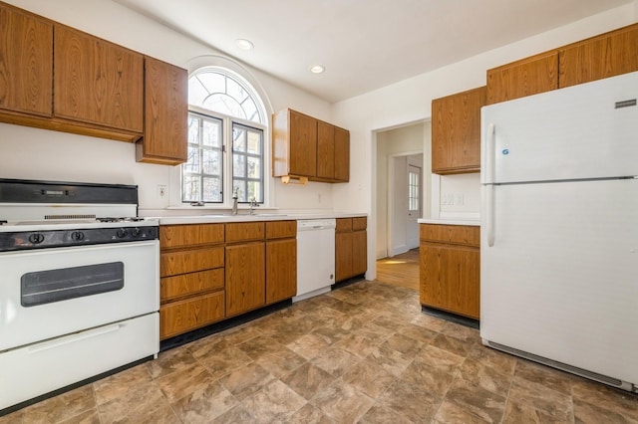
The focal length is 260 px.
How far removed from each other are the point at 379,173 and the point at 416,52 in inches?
102

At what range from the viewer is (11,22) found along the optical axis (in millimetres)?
1519

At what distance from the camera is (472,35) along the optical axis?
2.46 meters

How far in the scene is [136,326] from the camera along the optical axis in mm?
1705

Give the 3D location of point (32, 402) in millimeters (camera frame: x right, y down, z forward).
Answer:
(-1488, 991, 1375)

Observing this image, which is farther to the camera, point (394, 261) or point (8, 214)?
point (394, 261)

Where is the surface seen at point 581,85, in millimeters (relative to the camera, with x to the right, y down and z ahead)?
(1565, -757, 1578)

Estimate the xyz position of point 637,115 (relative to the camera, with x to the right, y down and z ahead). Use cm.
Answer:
(172, -52, 143)

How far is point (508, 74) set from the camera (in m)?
2.01

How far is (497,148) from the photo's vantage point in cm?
188

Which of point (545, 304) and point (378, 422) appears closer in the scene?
point (378, 422)

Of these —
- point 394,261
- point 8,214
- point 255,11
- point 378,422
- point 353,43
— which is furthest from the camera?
point 394,261

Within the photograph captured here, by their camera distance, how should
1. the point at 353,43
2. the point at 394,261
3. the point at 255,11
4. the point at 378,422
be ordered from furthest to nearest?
the point at 394,261 > the point at 353,43 > the point at 255,11 > the point at 378,422

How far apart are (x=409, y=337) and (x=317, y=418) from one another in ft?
3.57

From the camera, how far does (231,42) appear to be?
2.58 meters

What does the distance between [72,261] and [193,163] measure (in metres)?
1.39

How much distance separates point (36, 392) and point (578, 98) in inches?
135

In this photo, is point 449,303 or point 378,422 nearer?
point 378,422

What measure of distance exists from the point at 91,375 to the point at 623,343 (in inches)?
119

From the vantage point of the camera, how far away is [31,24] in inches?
62.2

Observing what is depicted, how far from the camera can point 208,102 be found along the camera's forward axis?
277 cm

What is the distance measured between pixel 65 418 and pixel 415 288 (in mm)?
3205

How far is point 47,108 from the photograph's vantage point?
5.38ft
